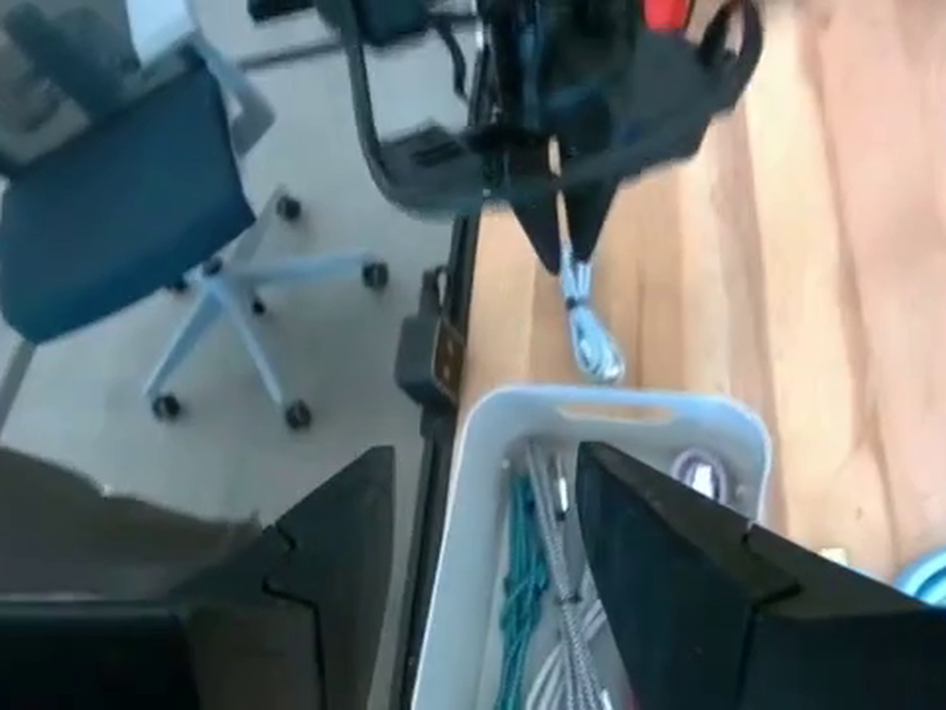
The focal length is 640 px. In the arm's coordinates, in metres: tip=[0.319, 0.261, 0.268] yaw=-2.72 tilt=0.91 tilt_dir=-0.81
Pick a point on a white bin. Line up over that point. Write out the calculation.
White bin: pixel (617, 411)
Spot straight below the gripper: (654, 619)
Offset right in the image: about 0.001 m
Offset up in the image: about 0.098 m
Image right, in the arm's axes = (cos(yaw), sin(yaw)) = (cos(-2.72), sin(-2.72)) = (-0.912, -0.409)
Image up, in the arm's axes = (-sin(yaw), cos(yaw)) = (0.409, -0.912)
Move = offset right * image right + offset up * image up = 0.001 * (-0.912, -0.409) + 0.098 * (0.409, -0.912) = (0.039, -0.090) m
Target = tip + move = (0.319, 0.261) + (0.039, -0.090) = (0.358, 0.171) m
Distance to move = sqrt(0.039^2 + (-0.090)^2) = 0.098 m
Already lined up (within 0.02 m)? 0.098 >= 0.02, so no
